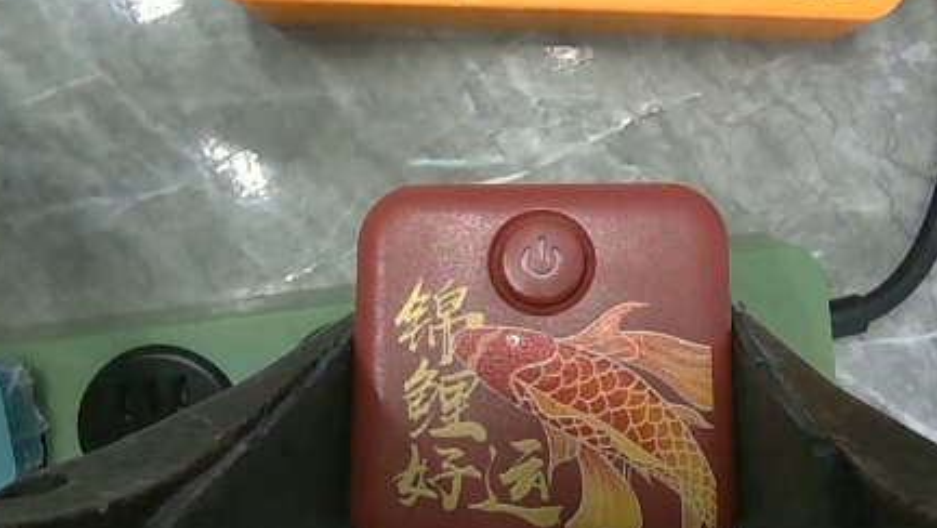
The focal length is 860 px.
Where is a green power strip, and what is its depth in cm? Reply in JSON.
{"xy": [777, 288], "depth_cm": 19.9}
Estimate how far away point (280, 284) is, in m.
0.22
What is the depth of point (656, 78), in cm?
22.3
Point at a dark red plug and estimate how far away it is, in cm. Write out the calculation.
Pixel: (544, 371)
Edge pixels: (355, 376), (730, 376)
Apparent size = 730 - 355 = 375 px
True size ≈ 5.5 cm
Depth = focal length * true size / apparent size = 860 * 5.5 / 375 = 12.6 cm
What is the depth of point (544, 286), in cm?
12.4
